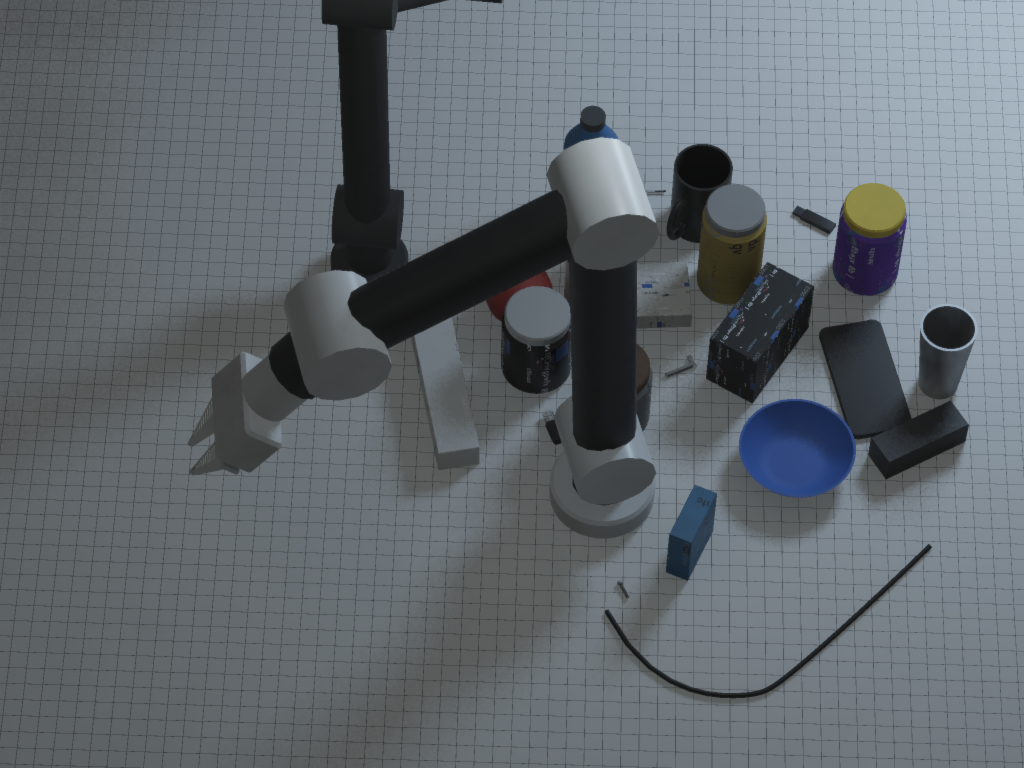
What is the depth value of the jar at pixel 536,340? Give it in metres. 4.17 meters.
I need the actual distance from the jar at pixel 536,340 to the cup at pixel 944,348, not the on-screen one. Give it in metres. 0.47 meters.
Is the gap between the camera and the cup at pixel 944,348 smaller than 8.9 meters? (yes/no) Yes.
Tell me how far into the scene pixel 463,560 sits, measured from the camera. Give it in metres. 4.14 meters.
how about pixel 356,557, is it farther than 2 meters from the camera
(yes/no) Yes.
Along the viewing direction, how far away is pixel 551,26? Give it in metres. 4.57 meters.
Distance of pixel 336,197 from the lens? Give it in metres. 4.24 meters.
